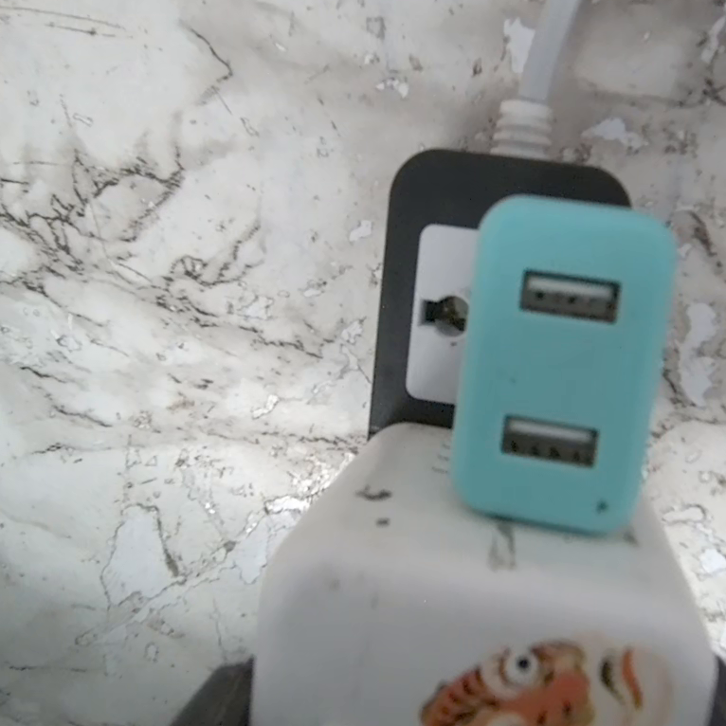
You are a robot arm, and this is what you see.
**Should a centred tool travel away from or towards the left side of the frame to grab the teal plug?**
away from

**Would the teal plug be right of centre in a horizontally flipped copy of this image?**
no

